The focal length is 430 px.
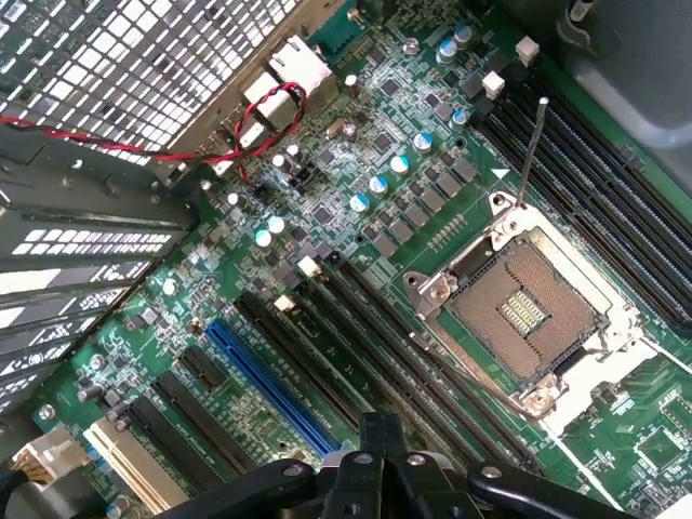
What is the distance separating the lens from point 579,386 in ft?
0.643

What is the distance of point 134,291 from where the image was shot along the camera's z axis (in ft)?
0.741

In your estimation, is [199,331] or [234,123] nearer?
[234,123]

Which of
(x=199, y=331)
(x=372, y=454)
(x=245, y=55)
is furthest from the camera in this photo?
(x=199, y=331)

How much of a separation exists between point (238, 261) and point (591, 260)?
17.4 cm

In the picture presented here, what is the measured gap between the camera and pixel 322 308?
210 millimetres

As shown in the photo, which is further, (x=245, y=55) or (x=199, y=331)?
(x=199, y=331)

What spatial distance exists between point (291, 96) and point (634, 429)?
22.5 centimetres

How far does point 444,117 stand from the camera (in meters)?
0.204

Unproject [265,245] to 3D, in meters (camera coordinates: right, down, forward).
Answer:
(-0.039, -0.009, 0.210)

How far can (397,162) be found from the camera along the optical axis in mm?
201

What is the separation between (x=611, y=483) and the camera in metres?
0.205

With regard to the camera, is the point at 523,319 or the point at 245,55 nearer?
the point at 245,55

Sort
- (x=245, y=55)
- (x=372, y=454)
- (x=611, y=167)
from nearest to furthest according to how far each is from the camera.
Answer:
(x=372, y=454)
(x=245, y=55)
(x=611, y=167)

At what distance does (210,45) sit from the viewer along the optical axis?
15.3cm

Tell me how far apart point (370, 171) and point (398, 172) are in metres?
0.015

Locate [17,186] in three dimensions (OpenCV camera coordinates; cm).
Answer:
(-9.3, -2.2, 11.9)

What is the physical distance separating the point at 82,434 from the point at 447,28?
28.4 cm

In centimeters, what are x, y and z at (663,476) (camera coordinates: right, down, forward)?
(15.3, 10.2, 20.3)

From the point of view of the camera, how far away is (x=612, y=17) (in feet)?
0.526

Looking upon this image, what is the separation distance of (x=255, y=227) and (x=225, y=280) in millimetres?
32

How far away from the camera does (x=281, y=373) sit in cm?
22.0

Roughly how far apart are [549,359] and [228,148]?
0.183m
